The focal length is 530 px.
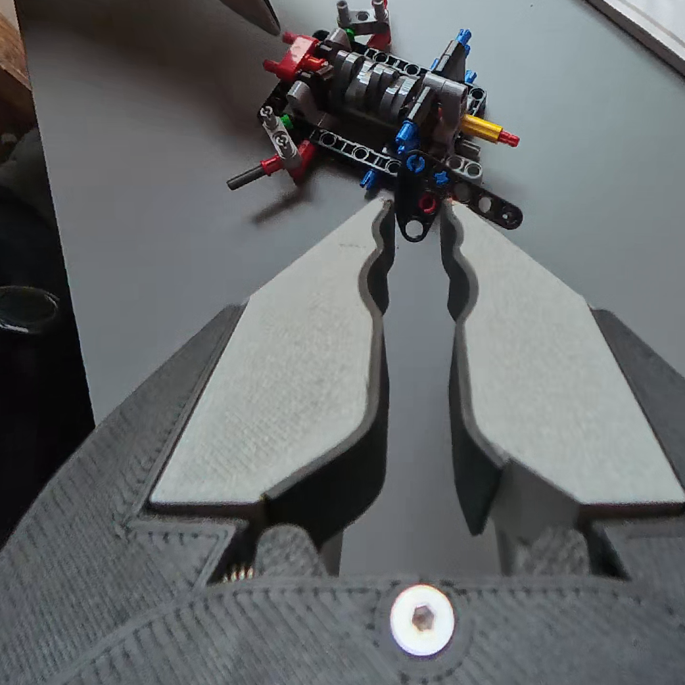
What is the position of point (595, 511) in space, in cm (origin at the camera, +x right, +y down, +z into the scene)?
(3.1, 2.0, 6.4)

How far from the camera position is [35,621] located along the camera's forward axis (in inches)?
2.50

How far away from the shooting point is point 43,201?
39.4cm

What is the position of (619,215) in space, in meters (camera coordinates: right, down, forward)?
(0.111, -0.050, 0.191)

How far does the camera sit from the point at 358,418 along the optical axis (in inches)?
3.05

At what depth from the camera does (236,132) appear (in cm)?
24.2

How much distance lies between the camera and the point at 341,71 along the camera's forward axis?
202mm

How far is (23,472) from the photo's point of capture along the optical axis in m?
0.244

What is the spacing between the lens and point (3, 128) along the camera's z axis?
3.689 ft

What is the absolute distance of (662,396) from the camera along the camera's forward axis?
0.074 meters

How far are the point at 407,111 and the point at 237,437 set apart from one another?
14.9 centimetres

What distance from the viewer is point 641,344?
0.083m

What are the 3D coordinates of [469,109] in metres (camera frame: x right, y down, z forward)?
(0.052, -0.095, 0.197)
